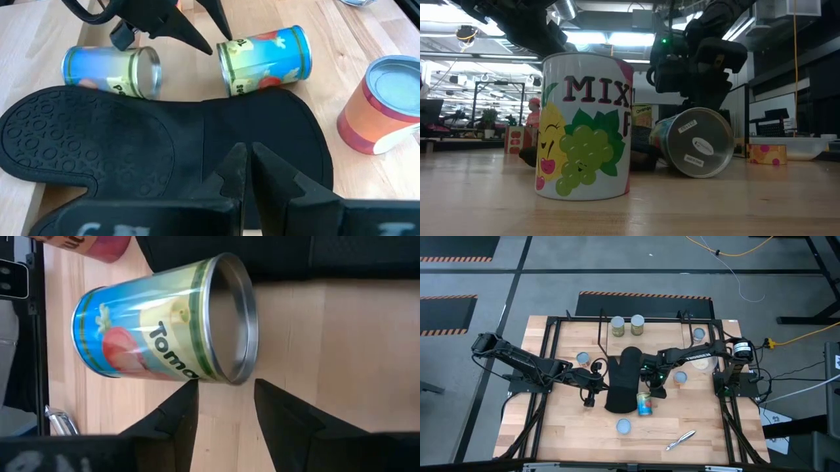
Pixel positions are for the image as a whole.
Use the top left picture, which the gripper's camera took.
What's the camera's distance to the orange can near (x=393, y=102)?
about 19.1 cm
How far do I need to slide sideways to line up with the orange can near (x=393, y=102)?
13.1 cm to the right
